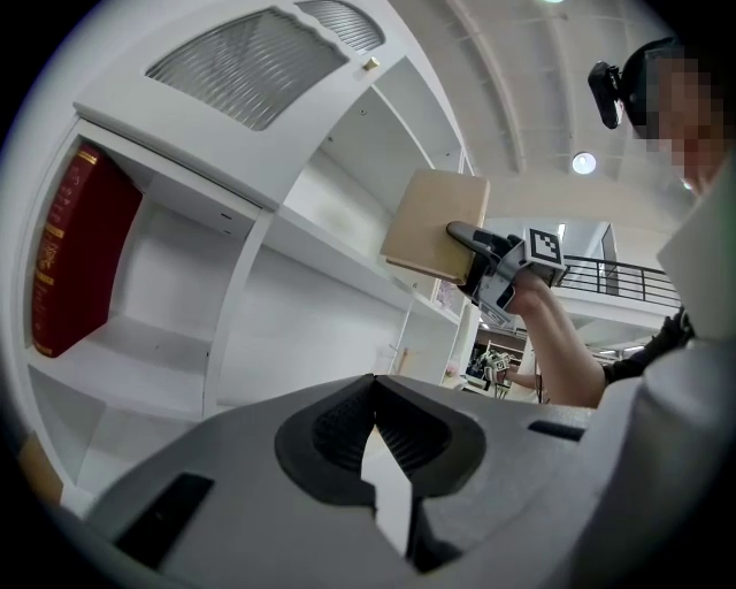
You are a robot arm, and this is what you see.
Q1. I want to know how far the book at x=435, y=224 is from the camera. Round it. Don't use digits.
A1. twenty-nine centimetres

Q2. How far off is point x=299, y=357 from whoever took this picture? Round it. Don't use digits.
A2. forty-six centimetres

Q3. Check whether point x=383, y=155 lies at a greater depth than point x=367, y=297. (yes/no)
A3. no

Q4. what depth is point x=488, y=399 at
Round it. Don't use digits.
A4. seven centimetres

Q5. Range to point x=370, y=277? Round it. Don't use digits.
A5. thirty-three centimetres

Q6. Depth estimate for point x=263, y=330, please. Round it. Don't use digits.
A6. thirty-eight centimetres

